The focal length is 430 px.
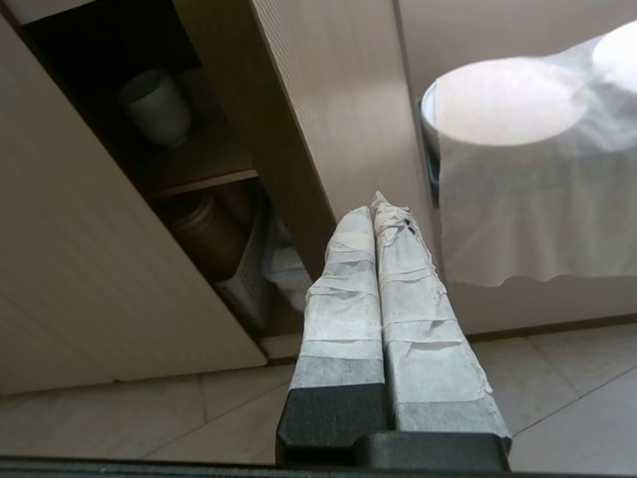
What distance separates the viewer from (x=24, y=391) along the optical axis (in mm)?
1194

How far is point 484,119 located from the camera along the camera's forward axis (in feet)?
2.15

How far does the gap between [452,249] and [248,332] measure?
1.572ft

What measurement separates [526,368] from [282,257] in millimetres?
559

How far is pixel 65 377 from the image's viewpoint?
3.685 ft

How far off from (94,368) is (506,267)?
0.99m

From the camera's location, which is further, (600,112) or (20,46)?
(600,112)

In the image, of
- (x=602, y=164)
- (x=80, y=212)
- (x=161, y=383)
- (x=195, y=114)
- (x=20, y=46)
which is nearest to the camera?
(x=20, y=46)

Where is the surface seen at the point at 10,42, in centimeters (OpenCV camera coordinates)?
(-36.0, -23.0, 51.4)

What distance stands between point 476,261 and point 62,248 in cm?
72.8

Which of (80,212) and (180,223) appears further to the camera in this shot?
(180,223)

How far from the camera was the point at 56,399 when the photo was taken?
4.016 feet

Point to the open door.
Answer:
[336,100]

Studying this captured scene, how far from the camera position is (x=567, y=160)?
0.60 meters

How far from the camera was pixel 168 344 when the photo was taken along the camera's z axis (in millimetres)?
979

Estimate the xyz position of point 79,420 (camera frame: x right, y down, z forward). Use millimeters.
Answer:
(-626, 478, 1143)

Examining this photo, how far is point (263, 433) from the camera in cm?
95.4

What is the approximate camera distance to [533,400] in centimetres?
81.9
